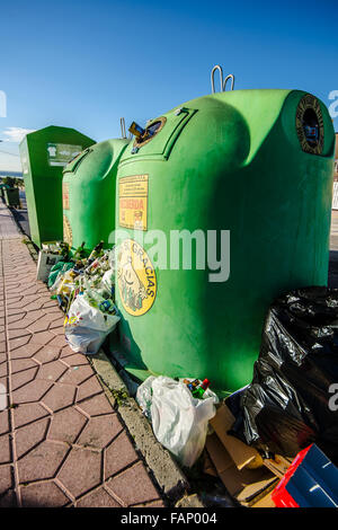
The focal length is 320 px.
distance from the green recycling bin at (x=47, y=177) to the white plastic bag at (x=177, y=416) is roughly 13 feet
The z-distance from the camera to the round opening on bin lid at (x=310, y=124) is 5 feet.
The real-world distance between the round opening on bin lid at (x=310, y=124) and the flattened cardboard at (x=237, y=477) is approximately 5 feet.
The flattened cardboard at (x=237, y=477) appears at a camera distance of 4 feet.
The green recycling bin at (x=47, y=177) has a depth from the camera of 15 feet.
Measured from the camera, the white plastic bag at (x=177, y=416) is 5 feet away.
